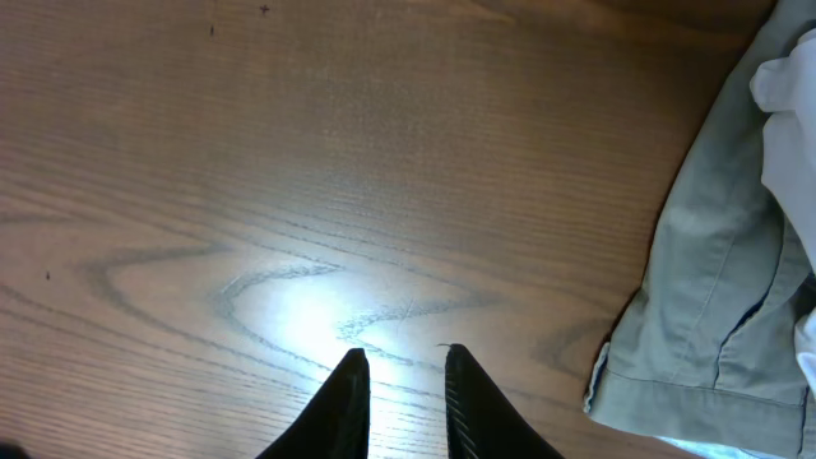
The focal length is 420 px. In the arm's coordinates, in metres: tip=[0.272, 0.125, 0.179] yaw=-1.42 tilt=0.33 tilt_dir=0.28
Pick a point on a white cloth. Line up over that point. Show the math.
White cloth: at (783, 83)
Where the gripper would land: (418, 250)
Gap right in the image ~ 0.214 m
Gap up in the image ~ 0.106 m
Image right, in the arm's axes = (cos(yaw), sin(yaw)) = (cos(-1.42), sin(-1.42)) = (0.150, -0.989)
Image up, in the arm's axes = (-sin(yaw), cos(yaw)) = (0.989, 0.150)
Move = gap right * image right + gap up * image up = 0.214 * (0.150, -0.989) + 0.106 * (0.989, 0.150) = (0.137, -0.196) m
Goal = tip + move = (0.272, 0.125) + (0.137, -0.196) = (0.409, -0.071) m
Distance to move = sqrt(0.137**2 + (-0.196)**2) = 0.239 m
Lined up already (within 0.02 m)? 0.239 >= 0.02, so no
